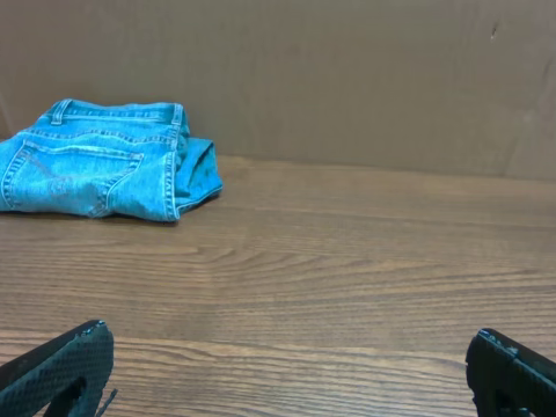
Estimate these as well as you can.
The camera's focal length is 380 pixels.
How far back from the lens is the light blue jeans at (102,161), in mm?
467 millimeters.

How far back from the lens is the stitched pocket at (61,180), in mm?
418 millimeters.

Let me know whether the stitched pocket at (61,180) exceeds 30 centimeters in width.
No.

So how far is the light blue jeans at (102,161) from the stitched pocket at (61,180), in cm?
5.9 centimeters.

